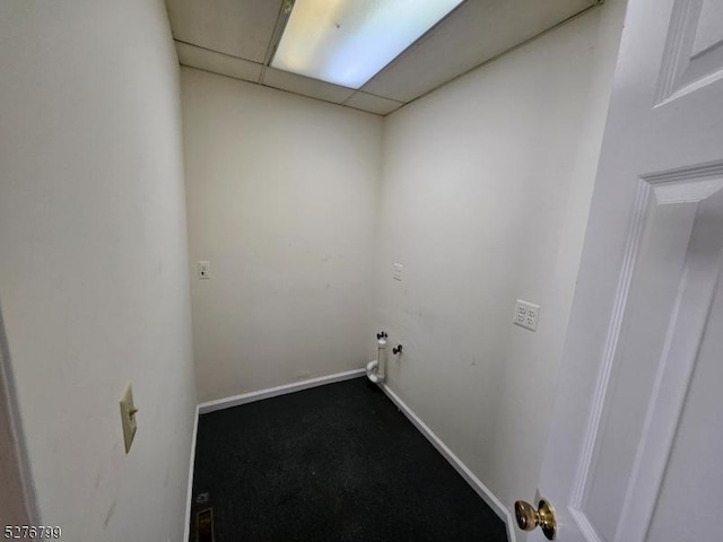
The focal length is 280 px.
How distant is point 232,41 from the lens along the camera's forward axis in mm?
1458

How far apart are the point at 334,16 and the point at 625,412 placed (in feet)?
5.62

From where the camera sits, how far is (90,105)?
1.63 ft

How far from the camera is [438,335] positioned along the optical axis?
1.91m

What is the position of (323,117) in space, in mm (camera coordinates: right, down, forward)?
(-293, -1186, 2178)

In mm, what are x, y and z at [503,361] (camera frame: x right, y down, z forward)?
(758, 486, 1502)

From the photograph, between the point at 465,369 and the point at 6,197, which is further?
the point at 465,369

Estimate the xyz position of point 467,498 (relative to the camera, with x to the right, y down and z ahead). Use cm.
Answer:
(61, 131, 161)

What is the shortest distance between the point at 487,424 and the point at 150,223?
1879mm

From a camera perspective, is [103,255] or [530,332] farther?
[530,332]

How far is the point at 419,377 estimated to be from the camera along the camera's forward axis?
211 centimetres

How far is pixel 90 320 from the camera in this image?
477mm

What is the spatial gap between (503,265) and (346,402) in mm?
1712

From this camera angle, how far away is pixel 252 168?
202 centimetres

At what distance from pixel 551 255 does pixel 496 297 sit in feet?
1.18

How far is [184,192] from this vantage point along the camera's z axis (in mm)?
1805

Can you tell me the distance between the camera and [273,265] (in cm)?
224

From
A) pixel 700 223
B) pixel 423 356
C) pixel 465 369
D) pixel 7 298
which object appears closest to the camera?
pixel 7 298

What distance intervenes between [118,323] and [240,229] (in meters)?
1.57

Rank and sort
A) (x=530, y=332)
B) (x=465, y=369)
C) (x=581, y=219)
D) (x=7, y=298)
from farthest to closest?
(x=465, y=369) → (x=530, y=332) → (x=581, y=219) → (x=7, y=298)

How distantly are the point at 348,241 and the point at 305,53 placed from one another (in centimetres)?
132

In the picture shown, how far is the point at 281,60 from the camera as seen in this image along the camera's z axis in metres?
1.63

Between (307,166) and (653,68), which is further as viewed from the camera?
(307,166)
